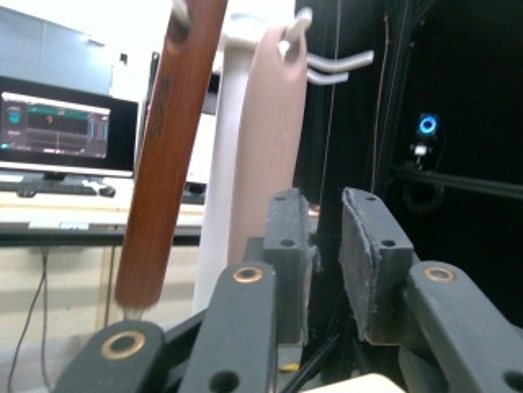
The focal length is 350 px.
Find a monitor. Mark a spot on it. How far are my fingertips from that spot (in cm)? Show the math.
Where the fingertips would meet: at (320, 217), depth ≈ 11.2 cm
Monitor: at (54, 131), depth ≈ 138.4 cm
Ahead = object depth − fingertip depth = 138.4 − 11.2 = 127.2 cm
Right of the fingertips ≈ -92.6 cm
Down from the fingertips ≈ -26.0 cm
Total distance = √(ahead² + right² + down²) = √(127.2² + (-92.6)² + (-26.0)²) = 159.5 cm
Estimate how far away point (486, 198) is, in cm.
115.2
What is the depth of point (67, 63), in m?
3.397
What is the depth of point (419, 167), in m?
1.332
